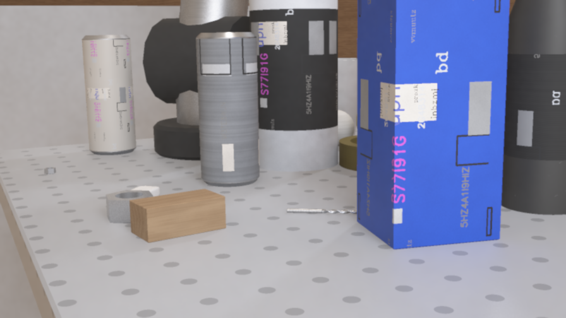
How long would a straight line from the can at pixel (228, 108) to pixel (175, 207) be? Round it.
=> 16 cm.
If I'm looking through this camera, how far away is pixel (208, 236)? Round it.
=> 46 cm.
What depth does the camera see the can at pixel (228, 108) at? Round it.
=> 59 cm.
